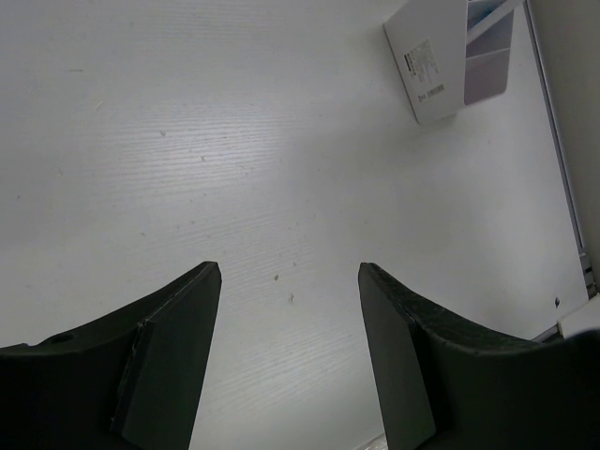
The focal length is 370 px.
distance from camera to point (237, 112)? (in inches) Just the number. 14.4
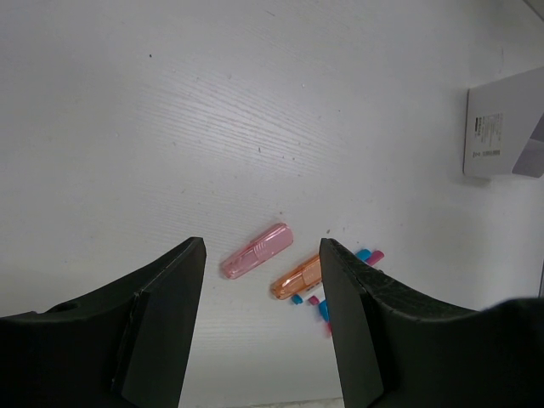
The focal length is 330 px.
distance from camera to point (262, 273)? (in inches) Just the number. 14.3
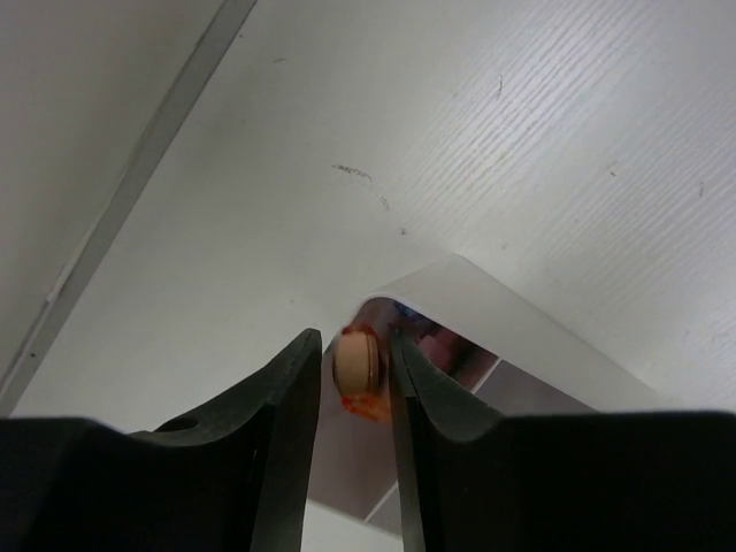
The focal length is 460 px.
distance from camera to point (283, 392)? (in inches) Just the number. 3.6
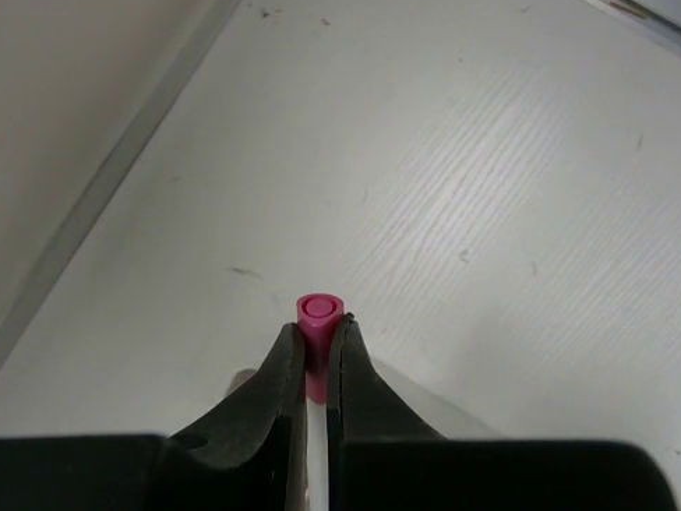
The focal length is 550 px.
distance from camera to point (671, 344)? (in inches) Just the number. 11.8
